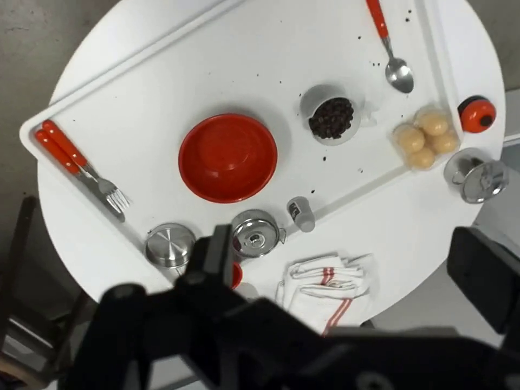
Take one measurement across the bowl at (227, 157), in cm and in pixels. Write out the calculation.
True size ≈ 16.5 cm
Edges: (178, 158), (277, 158)
Size in the image = 277 - 178 = 99 px
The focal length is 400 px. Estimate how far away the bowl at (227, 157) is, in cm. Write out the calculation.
Distance from the camera = focal length × true size / size in the image = 400 × 16.5 / 99 = 66.7 cm
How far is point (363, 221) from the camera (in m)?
0.856
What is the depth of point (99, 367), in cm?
8.4
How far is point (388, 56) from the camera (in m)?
0.670
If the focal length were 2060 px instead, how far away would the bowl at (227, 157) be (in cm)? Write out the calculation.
Distance from the camera = focal length × true size / size in the image = 2060 × 16.5 / 99 = 343.3 cm
